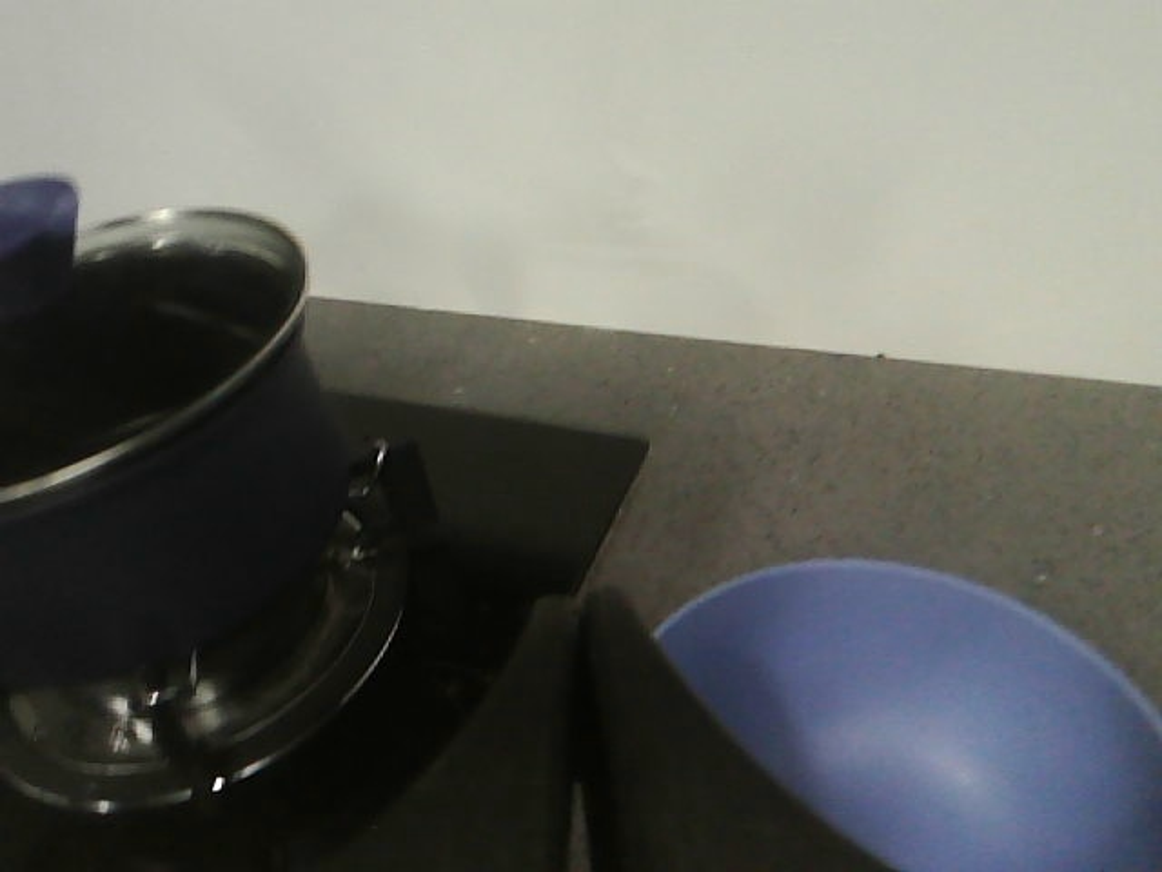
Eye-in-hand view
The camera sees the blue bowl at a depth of 0.295 m.
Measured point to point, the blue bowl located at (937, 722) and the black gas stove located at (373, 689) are 0.208 m apart.
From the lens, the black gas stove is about 0.352 m away.
